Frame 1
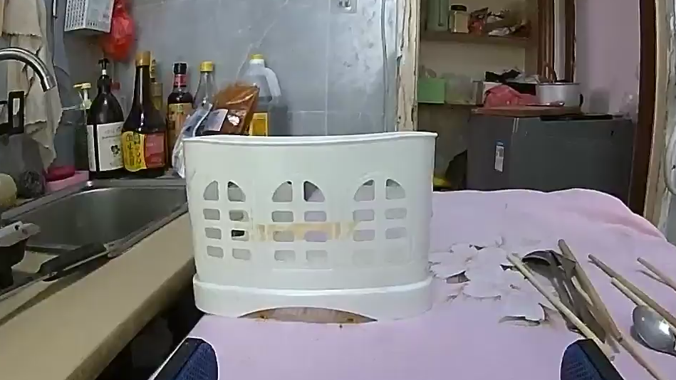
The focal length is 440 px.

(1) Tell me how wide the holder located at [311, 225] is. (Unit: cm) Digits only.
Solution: 11.6
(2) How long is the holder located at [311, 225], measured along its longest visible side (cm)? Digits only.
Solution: 17.4
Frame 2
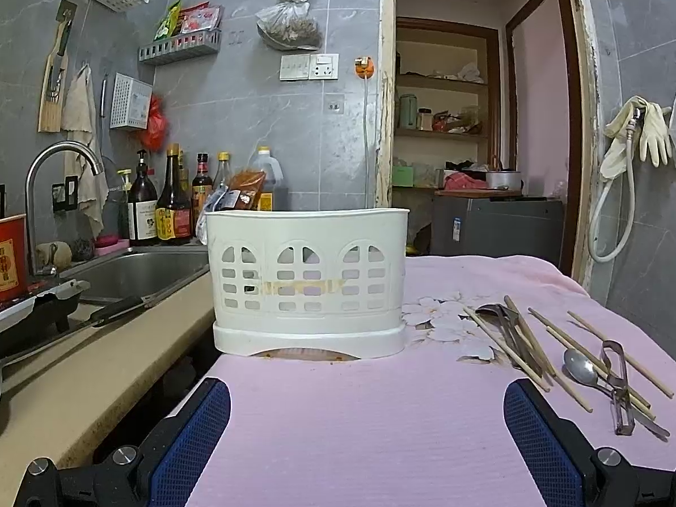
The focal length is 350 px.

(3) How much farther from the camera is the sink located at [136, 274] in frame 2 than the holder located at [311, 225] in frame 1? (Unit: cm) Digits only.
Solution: 44.0
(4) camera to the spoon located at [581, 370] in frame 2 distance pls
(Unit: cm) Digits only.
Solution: 25.9
